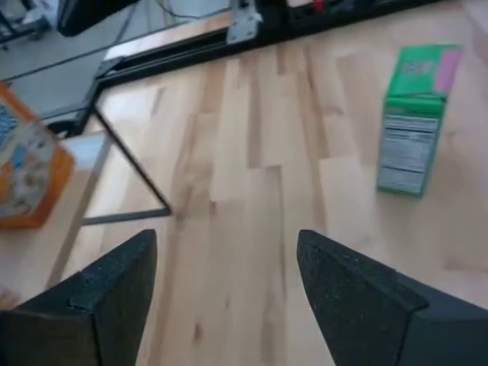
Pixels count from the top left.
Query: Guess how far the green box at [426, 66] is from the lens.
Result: About 256 millimeters
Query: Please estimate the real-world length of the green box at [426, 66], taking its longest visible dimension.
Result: About 131 millimeters
